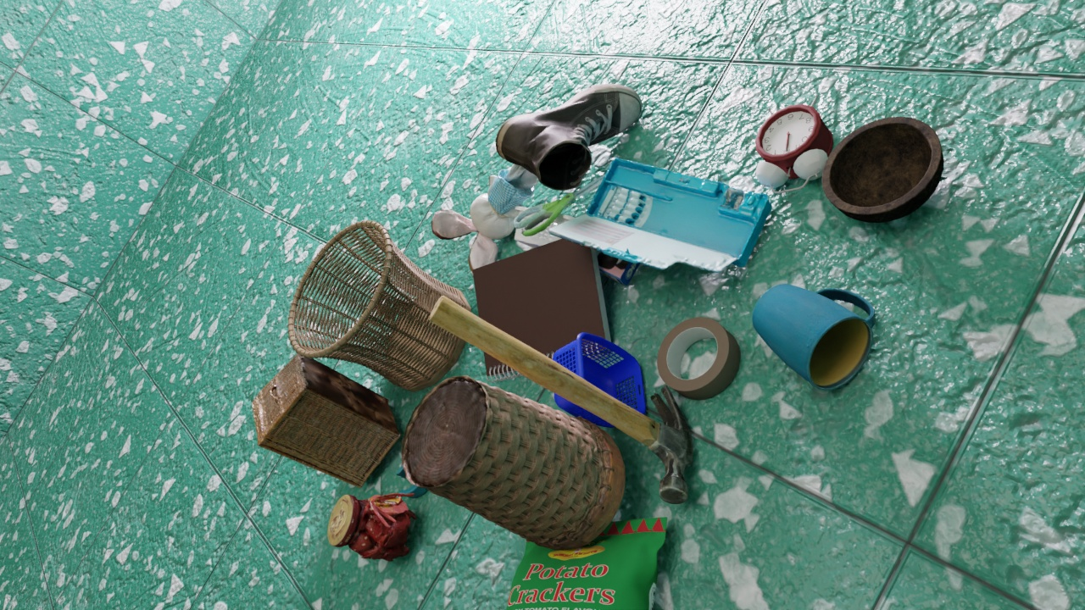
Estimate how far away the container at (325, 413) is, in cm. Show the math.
Opposite edges: (260, 390), (387, 453)
Physical size across the line of sight ≈ 21.6 cm
Apparent size = √((387 - 260)² + (453 - 390)²) = 142 px
Focal length ≈ 780 px
Distance = focal length × physical size / apparent size = 780 × 21.6 / 142 = 118.6 cm
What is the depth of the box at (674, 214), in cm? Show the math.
Opposite edges: (551, 232), (770, 204)
Physical size across the line of sight ≈ 27.8 cm
Apparent size = √((770 - 551)² + (232 - 204)²) = 221 px
Distance = focal length × physical size / apparent size = 780 × 27.8 / 221 = 98.1 cm
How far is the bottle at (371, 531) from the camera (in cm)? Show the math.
Opposite edges: (328, 526), (410, 526)
Physical size across the line of sight ≈ 11.4 cm
Apparent size = 410 - 328 = 82 px
Distance = focal length × physical size / apparent size = 780 × 11.4 / 82 = 108.4 cm
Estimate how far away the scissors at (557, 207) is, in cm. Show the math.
Opposite edges: (514, 224), (599, 184)
Physical size across the line of sight ≈ 13.2 cm
Apparent size = √((599 - 514)² + (224 - 184)²) = 94 px
Distance = focal length × physical size / apparent size = 780 × 13.2 / 94 = 109.5 cm
